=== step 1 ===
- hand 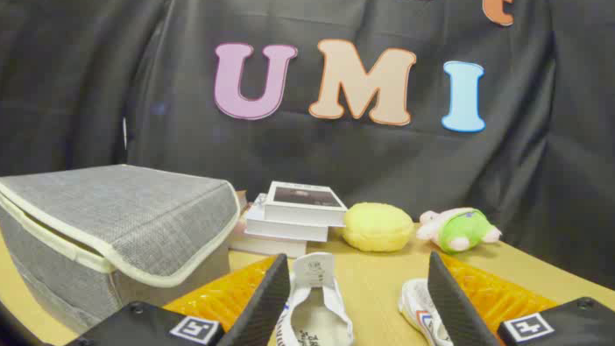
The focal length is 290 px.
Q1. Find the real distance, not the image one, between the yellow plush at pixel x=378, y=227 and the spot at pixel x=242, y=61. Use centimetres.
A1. 82.3

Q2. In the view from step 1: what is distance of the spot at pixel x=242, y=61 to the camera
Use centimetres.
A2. 98.0

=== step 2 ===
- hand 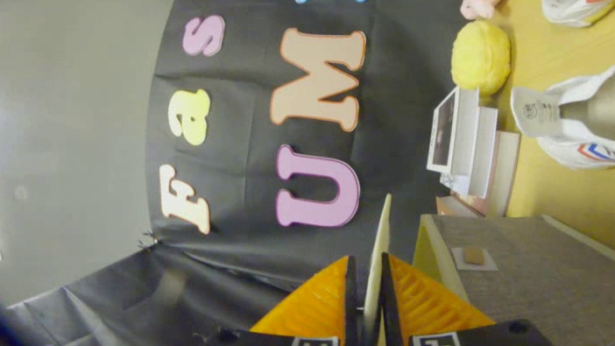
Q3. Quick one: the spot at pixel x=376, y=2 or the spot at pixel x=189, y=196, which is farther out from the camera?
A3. spot at pixel x=189, y=196

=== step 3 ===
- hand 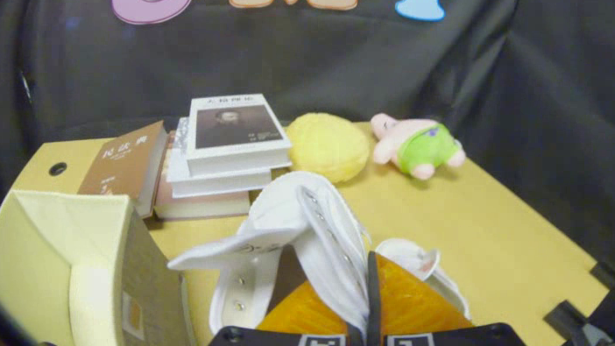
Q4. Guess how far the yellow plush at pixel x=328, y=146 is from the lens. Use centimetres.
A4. 50.6

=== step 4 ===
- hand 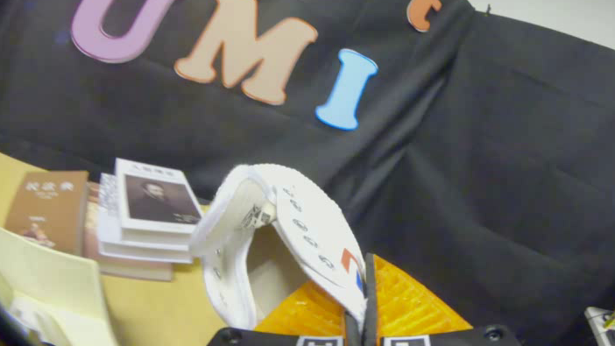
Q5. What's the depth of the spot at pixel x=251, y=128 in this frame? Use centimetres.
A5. 90.7

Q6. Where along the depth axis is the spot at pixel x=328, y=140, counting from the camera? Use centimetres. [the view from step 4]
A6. 105.7

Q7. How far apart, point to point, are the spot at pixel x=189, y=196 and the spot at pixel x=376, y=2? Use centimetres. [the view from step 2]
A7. 119.2

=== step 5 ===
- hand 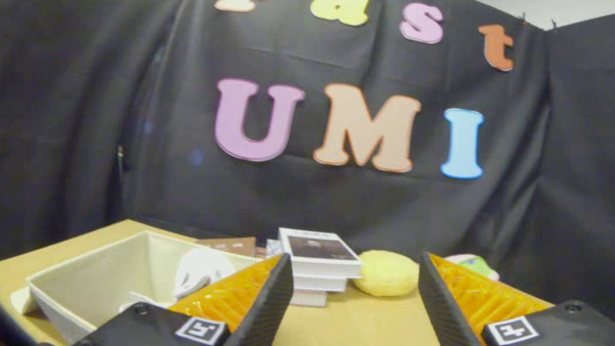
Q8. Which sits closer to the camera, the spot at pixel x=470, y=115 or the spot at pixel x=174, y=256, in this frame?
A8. spot at pixel x=174, y=256

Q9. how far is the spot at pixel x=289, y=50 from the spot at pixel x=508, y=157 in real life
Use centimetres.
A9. 103.3

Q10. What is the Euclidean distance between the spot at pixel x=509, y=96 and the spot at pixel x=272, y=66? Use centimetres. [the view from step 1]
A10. 95.2

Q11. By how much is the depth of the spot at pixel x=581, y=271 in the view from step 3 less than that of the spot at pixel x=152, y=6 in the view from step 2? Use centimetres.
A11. 113.1

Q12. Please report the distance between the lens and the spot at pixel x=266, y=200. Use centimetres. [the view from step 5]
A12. 102.0

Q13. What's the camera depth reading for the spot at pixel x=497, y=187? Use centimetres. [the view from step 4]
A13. 95.3

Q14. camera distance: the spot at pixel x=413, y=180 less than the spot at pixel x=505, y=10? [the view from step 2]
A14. No.

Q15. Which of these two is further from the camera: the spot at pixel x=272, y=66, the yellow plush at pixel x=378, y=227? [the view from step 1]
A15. spot at pixel x=272, y=66

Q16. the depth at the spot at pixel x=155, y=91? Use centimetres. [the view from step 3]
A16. 75.4

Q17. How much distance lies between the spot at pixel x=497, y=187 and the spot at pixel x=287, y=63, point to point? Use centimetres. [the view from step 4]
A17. 94.9

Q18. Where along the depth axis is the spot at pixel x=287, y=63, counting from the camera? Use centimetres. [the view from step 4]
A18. 85.6

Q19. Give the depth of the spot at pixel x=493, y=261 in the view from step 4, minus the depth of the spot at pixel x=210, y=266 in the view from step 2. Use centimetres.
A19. -34.2

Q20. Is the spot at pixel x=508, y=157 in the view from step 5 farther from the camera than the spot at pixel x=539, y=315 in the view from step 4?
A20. Yes.

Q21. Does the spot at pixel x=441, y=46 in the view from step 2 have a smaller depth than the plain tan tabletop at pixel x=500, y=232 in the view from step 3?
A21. No.

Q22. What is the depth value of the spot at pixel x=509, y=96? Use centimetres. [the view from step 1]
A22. 90.6

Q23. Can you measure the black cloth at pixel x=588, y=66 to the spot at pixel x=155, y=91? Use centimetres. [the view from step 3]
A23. 141.1

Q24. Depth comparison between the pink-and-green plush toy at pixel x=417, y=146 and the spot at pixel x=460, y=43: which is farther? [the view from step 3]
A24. spot at pixel x=460, y=43

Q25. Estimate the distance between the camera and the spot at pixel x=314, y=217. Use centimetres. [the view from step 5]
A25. 102.2

